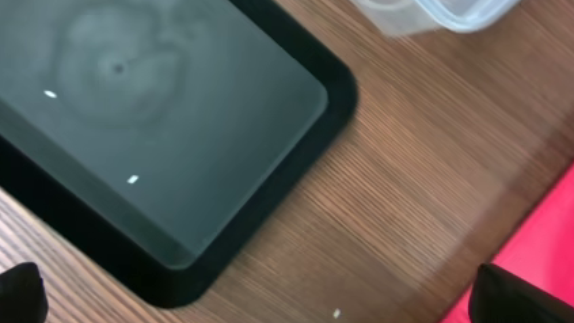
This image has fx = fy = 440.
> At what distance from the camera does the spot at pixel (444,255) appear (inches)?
13.2 inches
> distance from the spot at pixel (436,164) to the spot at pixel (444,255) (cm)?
6.8 centimetres
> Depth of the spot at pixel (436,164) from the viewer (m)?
0.325 metres
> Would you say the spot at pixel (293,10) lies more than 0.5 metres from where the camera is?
No
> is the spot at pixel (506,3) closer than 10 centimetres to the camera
No
